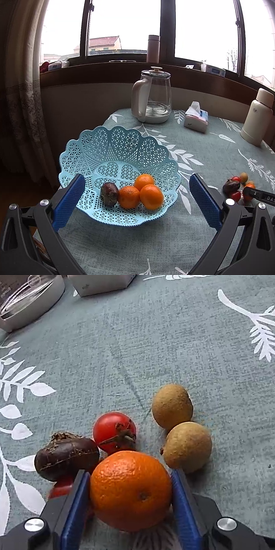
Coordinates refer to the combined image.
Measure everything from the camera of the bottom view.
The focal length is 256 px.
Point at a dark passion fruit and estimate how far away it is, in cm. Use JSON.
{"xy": [66, 457], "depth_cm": 13.9}
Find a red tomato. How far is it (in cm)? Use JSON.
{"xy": [114, 430], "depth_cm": 15.3}
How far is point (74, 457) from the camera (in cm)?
14.0
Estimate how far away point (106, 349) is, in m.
0.244
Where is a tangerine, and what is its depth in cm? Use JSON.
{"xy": [131, 490], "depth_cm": 10.4}
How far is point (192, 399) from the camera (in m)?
0.169
